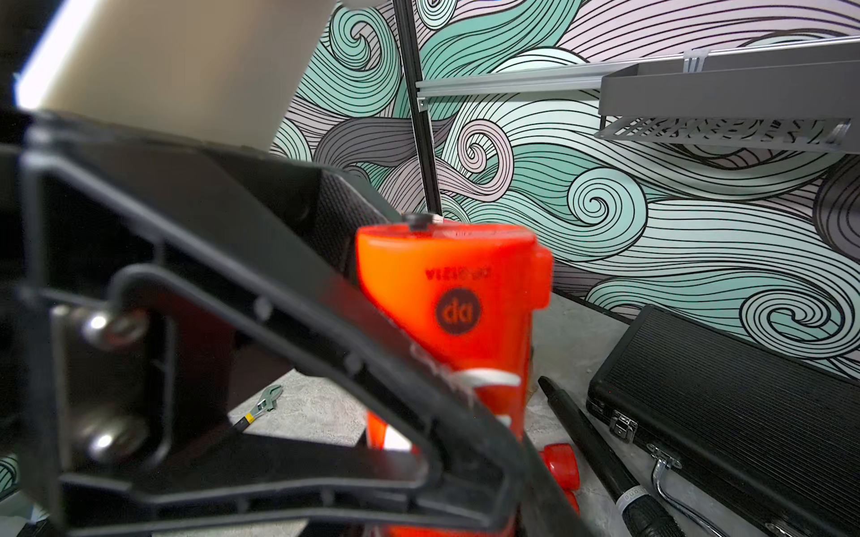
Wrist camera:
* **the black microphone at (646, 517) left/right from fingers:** right by 21 cm
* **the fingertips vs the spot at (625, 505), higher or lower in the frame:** higher
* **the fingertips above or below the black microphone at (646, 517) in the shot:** above
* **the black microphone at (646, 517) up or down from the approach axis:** down
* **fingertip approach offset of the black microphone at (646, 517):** 11 cm
